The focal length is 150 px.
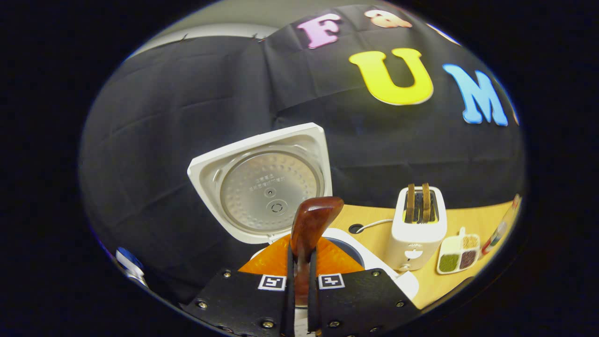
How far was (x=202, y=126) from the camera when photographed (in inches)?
28.35

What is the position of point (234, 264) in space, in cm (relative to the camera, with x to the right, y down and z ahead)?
(-50.4, 81.0, 83.9)

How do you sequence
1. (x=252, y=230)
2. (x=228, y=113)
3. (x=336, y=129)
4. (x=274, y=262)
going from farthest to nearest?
(x=228, y=113) → (x=336, y=129) → (x=252, y=230) → (x=274, y=262)

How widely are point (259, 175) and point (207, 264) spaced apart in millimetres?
1041

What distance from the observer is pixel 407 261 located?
204 millimetres

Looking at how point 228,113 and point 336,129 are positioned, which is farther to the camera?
point 228,113

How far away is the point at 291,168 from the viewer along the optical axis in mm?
252

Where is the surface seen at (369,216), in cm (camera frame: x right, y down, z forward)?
(27.6, 20.8, 52.5)

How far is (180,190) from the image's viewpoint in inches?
25.09

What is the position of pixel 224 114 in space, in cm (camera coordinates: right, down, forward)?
(-49.1, -41.2, 81.2)

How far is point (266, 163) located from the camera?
0.768 ft

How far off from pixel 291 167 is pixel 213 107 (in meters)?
0.864

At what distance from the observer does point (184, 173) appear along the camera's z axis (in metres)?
0.658

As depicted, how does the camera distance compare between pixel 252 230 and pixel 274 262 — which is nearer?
pixel 274 262

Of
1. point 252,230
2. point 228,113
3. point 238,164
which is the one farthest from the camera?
point 228,113

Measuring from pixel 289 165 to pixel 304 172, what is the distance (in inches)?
1.20

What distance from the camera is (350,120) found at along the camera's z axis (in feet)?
2.096

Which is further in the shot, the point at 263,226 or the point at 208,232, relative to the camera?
the point at 208,232

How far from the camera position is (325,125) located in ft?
2.397

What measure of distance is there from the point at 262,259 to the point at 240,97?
1.101 meters

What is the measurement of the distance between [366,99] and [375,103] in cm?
4.7

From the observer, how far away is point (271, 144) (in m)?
0.227

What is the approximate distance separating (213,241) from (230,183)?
871mm
